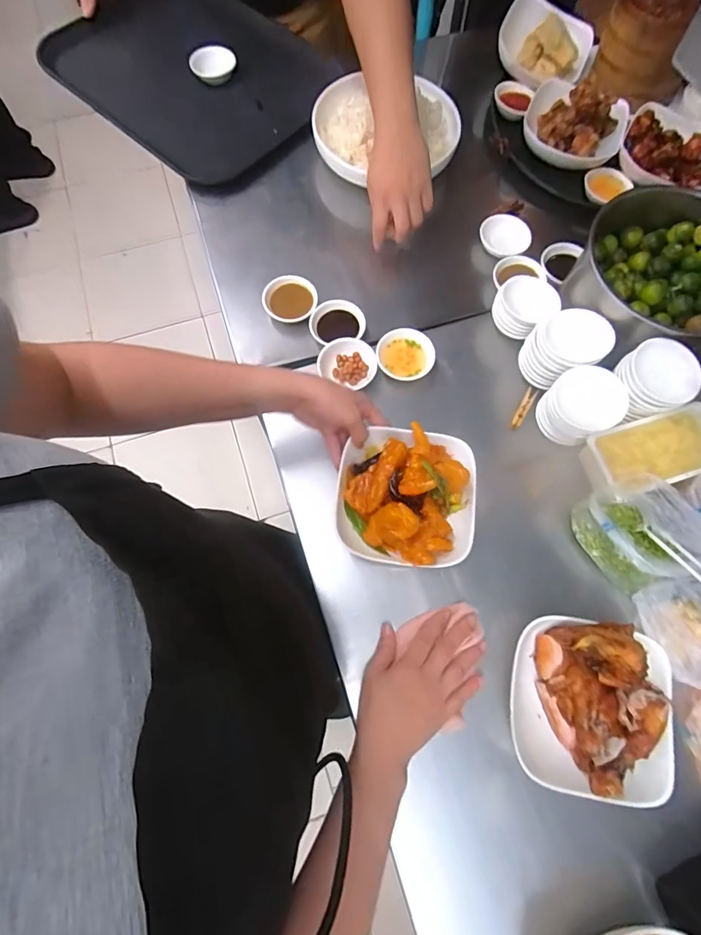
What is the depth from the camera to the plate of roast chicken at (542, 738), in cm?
40.4
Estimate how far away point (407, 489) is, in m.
0.428
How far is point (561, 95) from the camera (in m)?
0.645
